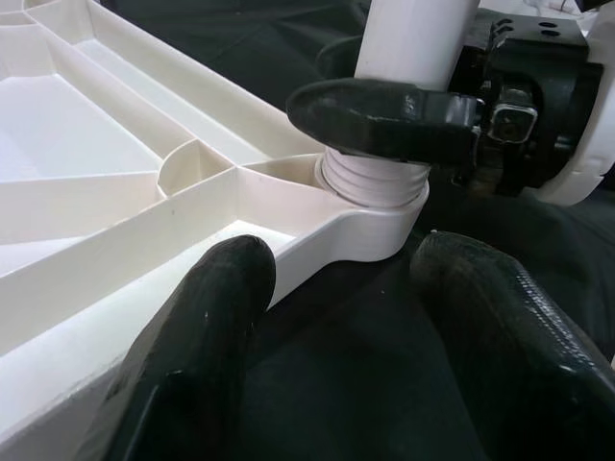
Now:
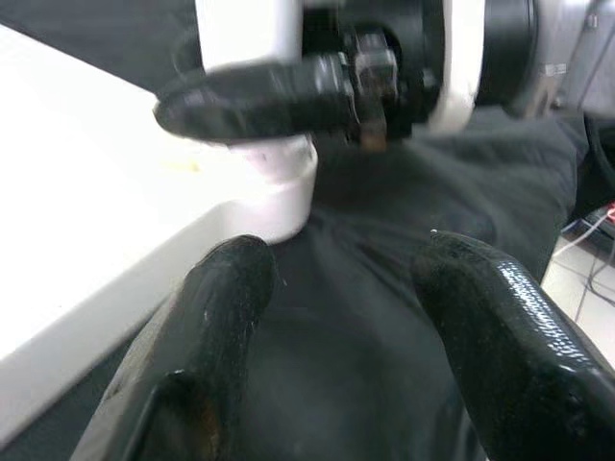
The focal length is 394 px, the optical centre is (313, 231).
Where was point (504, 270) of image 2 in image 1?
on the gripper
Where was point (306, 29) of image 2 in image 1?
[459, 62]
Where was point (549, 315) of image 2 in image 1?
on the gripper
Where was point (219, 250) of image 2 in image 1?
on the gripper
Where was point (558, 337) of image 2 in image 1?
on the gripper
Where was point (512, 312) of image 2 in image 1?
on the gripper
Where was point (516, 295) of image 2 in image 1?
on the gripper
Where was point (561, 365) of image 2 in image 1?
on the gripper
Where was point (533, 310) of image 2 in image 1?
on the gripper
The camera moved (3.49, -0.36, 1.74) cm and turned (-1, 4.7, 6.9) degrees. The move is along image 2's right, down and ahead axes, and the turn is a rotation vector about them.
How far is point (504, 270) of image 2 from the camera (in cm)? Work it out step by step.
Match in image 1: it moves with the camera, so can't triangulate
Depth by eye ≈ 7.1 cm
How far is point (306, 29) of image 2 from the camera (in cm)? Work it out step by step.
Match in image 1: (459, 62)
Lens distortion: small
Without the rotation = (459, 62) rotated by (1, -4.7, -6.9) degrees = (403, 44)
Disparity in x = 403 − 306 = 97 px
Pixels from centre = 403 − 313 = 90 px
Depth = (focal length × move right − pixels from centre × move ahead) ÷ disparity = (394 × 3.49 − 90 × 1.74) ÷ 97 = (1375.06 − 156.6) ÷ 97 = 1218.46 ÷ 97 = 12.6 cm
